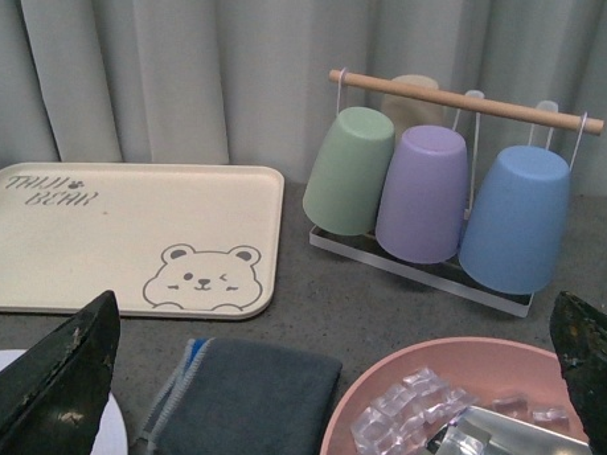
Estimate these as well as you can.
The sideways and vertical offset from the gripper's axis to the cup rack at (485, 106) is 18cm right and 11cm down.
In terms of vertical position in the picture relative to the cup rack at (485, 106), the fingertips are further down.
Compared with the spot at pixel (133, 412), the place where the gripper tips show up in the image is higher.
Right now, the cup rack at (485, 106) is 43cm from the gripper tips.
